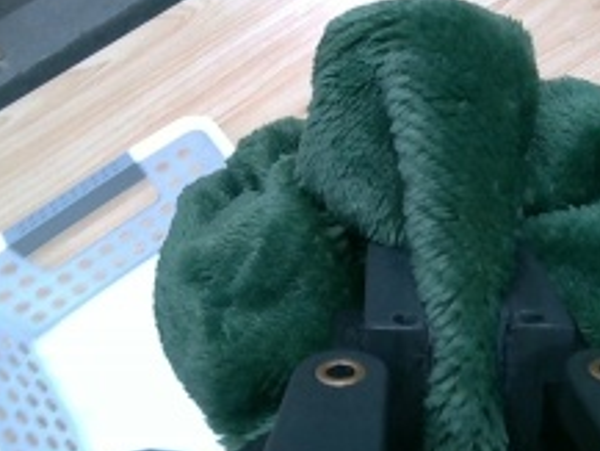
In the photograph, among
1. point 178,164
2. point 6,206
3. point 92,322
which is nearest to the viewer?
point 178,164

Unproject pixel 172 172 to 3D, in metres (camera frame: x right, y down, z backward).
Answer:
(-0.072, -0.030, -0.361)

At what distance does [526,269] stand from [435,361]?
0.073 ft

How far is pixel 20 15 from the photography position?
1523mm

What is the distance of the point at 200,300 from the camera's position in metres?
0.102

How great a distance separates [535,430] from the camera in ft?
0.251

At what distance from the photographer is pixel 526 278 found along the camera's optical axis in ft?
0.281

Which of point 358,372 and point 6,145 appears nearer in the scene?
point 358,372

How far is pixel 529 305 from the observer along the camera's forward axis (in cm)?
7.9

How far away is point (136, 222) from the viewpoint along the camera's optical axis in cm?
37.2

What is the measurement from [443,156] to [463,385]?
0.110 ft

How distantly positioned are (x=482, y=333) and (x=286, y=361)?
0.034 metres

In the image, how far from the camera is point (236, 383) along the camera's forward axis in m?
0.097

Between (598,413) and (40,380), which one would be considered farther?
(40,380)

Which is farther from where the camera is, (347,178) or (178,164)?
(178,164)

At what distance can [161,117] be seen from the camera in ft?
1.507

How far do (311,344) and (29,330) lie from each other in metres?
0.329

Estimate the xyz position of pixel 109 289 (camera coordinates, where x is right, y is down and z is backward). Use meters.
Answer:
(-0.117, 0.040, -0.394)

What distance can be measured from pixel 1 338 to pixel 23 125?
193mm

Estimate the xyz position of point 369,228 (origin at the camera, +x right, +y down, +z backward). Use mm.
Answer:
(12, 0, -97)

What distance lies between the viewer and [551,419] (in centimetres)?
7.4

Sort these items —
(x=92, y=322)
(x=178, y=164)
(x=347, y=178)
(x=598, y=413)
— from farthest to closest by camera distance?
1. (x=92, y=322)
2. (x=178, y=164)
3. (x=347, y=178)
4. (x=598, y=413)

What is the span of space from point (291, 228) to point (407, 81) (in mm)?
31
